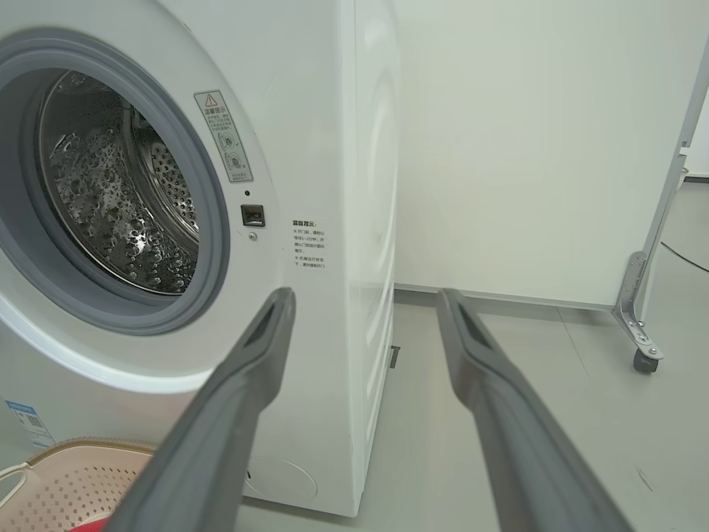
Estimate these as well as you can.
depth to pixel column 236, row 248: 36.1 cm
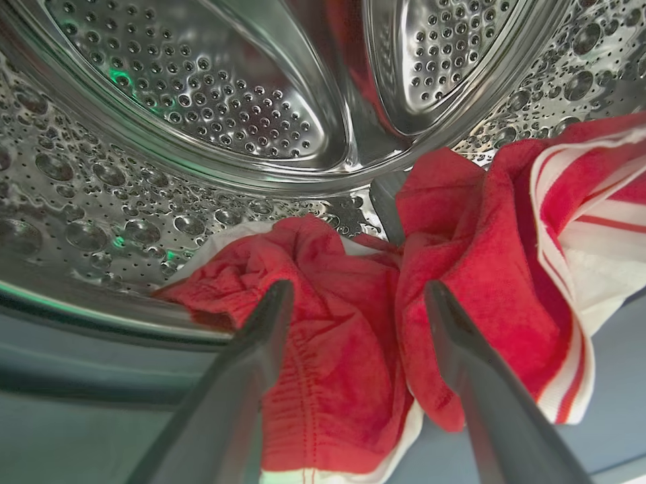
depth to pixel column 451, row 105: 35.7 cm
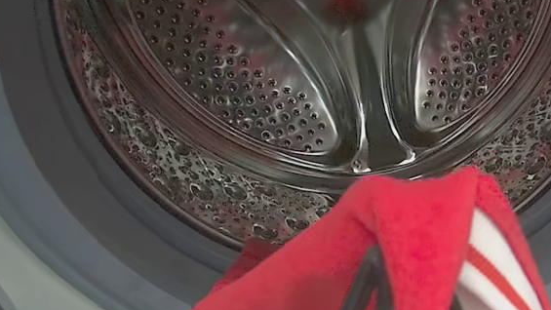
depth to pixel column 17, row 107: 20.1 cm
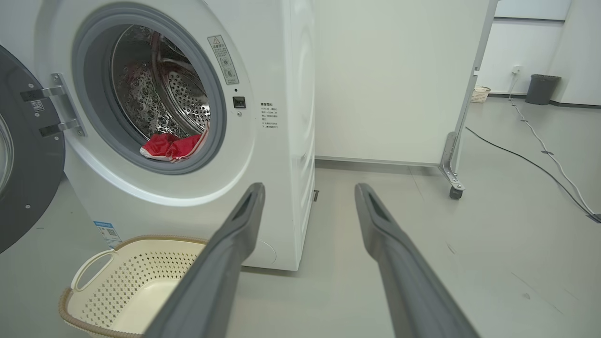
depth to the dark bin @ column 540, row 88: 225.4 cm
